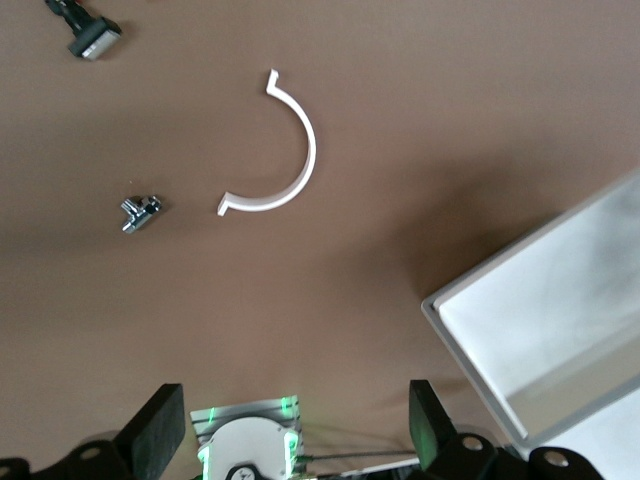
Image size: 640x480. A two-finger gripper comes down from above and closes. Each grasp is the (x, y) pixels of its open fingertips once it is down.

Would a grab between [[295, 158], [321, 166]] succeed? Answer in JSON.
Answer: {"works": true}

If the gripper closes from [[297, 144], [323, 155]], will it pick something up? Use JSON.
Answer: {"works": true}

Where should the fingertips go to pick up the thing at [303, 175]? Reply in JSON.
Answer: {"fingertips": [[293, 166], [315, 176]]}

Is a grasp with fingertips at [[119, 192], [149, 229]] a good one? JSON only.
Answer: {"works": true}

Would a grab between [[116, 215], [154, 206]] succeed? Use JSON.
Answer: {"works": false, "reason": "finger_hits_object"}

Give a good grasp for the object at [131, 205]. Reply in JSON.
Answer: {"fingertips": [[113, 193], [160, 224]]}

